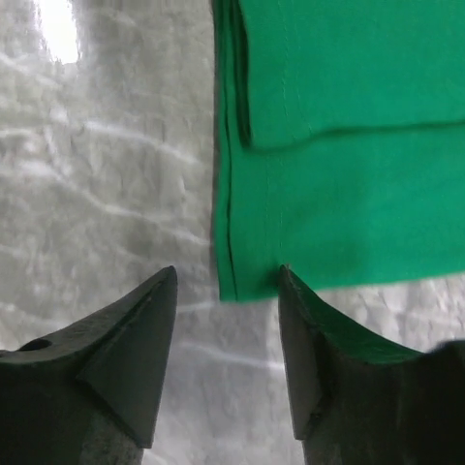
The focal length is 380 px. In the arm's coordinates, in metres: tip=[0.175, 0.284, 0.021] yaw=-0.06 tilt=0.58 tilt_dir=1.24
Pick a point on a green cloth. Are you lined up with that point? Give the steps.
Green cloth: pixel (381, 121)
Going straight down, the gripper lands at: (222, 268)
Offset right in the picture ~ 0.061 m
Offset up in the picture ~ 0.058 m
Picture right, in the arm's axes = (cos(yaw), sin(yaw)) = (cos(-0.06), sin(-0.06)) = (0.998, -0.060)
Picture up, in the arm's axes = (-sin(yaw), cos(yaw)) = (0.060, 0.998)
Move = offset right * picture right + offset up * picture up = 0.061 * (0.998, -0.060) + 0.058 * (0.060, 0.998) = (0.064, 0.054) m
New position = tip + move = (0.175, 0.284) + (0.064, 0.054) = (0.239, 0.338) m
Distance to move = sqrt(0.064**2 + 0.054**2) = 0.084 m
Lined up (within 0.02 m)? 0.084 >= 0.02, so no
